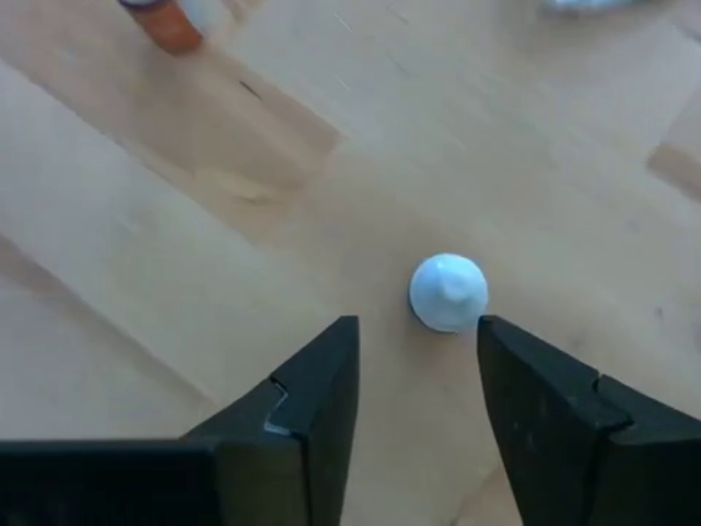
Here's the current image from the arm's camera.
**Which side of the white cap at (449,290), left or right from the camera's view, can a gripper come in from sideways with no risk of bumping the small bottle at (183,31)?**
right

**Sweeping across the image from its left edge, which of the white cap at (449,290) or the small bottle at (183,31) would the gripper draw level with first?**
the small bottle

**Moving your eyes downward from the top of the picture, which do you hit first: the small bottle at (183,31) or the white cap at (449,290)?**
the small bottle

